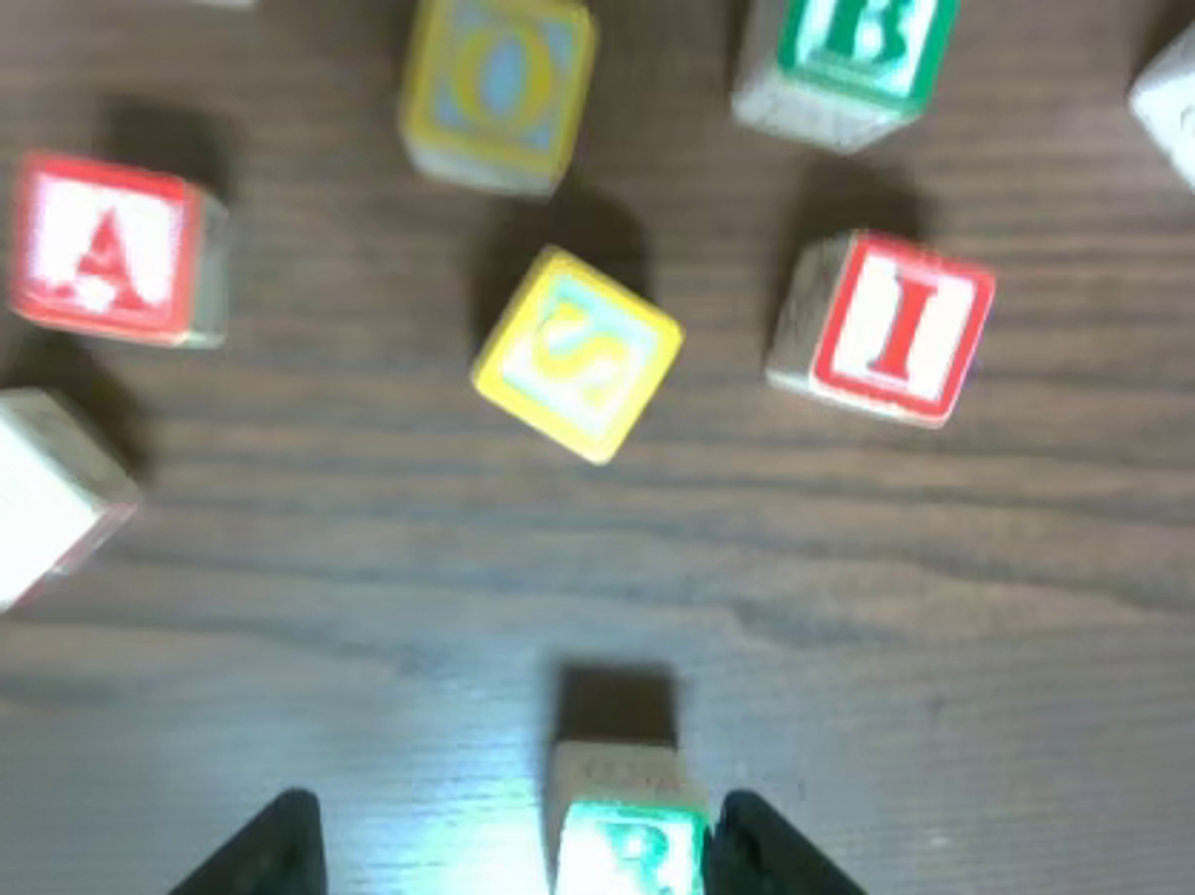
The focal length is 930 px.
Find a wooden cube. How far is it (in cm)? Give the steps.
Pixel: (498, 67)
Endpoints: (410, 76), (582, 104)
Apparent span = √((582 − 410)² + (104 − 76)²) = 174 px
Physical span ≈ 3.1 cm
Depth = focal length × physical span / apparent span = 930 × 3.1 / 174 = 16.6 cm
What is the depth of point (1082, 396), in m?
0.211
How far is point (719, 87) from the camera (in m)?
0.196
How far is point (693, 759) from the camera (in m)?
0.222
